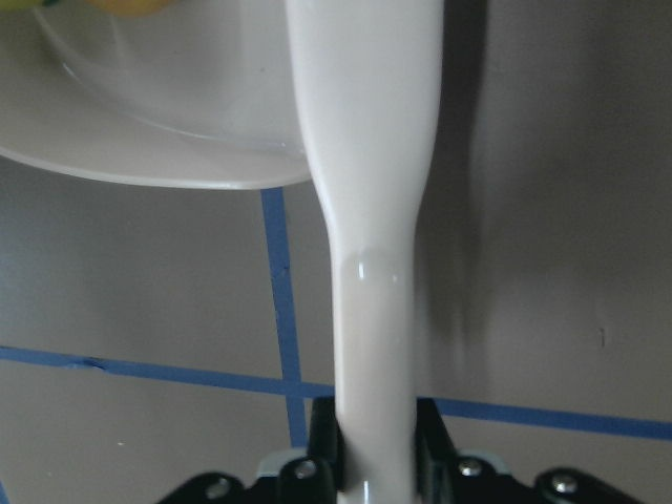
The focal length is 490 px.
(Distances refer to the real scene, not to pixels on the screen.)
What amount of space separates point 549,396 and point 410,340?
111mm

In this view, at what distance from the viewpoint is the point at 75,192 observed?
0.767 ft

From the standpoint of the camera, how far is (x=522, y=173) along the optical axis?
0.592 ft

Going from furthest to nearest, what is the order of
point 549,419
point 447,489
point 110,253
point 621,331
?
point 110,253 → point 549,419 → point 621,331 → point 447,489

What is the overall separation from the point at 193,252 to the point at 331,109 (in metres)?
0.127

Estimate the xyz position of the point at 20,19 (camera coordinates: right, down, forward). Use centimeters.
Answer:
(-13.4, -9.5, 20.0)

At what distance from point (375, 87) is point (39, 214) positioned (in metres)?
0.202

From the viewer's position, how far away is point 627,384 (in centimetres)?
20.2

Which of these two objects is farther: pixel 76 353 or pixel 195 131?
pixel 76 353

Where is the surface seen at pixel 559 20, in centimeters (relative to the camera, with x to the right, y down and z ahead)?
(7.2, -7.5, 15.9)

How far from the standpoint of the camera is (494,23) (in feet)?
0.540

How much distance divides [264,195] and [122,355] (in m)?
0.133

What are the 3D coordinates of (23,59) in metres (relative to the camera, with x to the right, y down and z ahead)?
(-0.134, -0.080, 0.203)

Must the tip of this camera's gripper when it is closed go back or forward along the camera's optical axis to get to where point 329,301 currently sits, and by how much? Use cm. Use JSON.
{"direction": "forward", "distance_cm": 6.2}

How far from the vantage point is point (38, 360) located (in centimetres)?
28.5

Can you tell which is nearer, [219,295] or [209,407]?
[219,295]

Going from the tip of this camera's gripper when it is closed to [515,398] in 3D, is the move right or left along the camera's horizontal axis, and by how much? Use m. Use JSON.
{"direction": "right", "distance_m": 0.067}

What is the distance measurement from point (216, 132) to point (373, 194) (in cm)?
9.7

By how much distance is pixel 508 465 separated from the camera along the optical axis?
0.759 ft

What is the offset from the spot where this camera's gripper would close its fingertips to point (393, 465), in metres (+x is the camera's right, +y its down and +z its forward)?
(0.003, 0.001, -0.024)

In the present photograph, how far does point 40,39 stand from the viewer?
7.98 inches

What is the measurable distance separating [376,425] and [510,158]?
108 millimetres

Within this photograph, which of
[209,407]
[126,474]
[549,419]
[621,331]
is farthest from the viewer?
[126,474]

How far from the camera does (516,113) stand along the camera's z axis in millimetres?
173

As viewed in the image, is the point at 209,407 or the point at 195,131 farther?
the point at 209,407

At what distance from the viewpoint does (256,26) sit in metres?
0.180

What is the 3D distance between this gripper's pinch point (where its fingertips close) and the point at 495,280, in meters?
0.080
